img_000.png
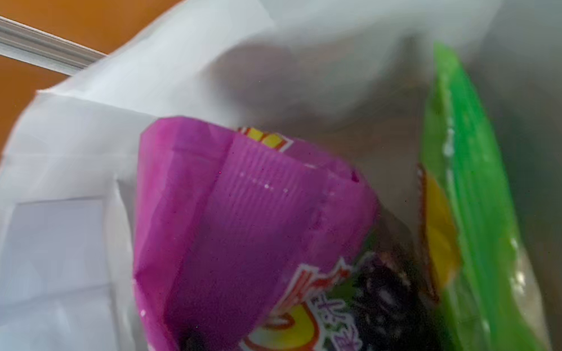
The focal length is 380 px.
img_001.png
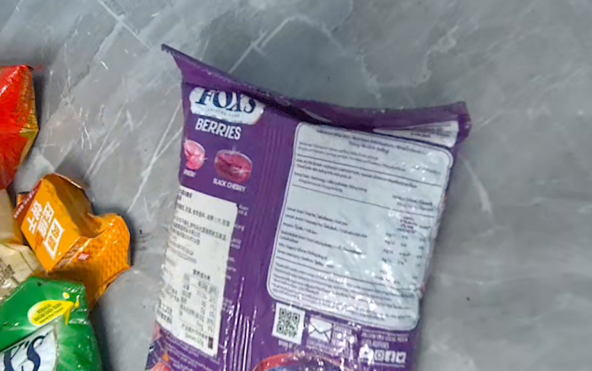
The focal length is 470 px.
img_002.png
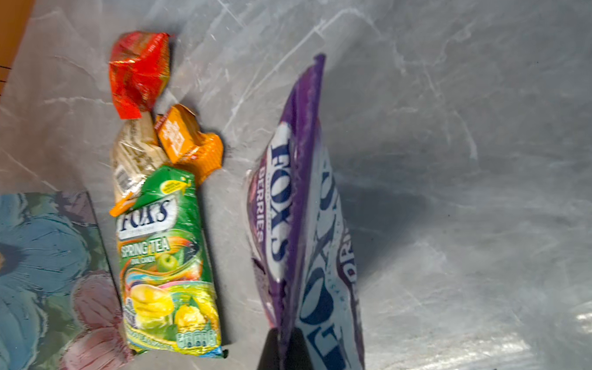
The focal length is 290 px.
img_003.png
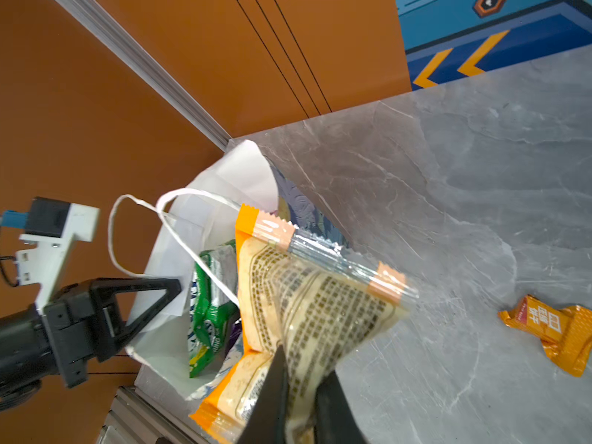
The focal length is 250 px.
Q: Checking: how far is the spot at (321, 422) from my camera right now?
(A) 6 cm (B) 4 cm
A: (A)
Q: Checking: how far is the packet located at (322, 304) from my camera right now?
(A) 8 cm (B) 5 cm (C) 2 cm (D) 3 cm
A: (A)
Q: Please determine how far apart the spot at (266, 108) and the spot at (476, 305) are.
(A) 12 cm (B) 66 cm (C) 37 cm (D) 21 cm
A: (B)
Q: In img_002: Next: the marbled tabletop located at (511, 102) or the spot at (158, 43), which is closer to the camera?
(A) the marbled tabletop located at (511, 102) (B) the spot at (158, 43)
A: (A)
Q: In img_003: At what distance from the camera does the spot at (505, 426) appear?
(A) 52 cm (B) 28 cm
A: (B)
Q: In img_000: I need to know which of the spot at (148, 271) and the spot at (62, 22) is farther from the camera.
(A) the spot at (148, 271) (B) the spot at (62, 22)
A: (B)
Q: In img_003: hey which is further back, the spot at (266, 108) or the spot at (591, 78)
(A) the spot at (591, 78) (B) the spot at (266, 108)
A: (B)
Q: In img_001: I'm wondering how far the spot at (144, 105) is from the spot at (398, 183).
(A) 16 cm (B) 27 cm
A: (A)
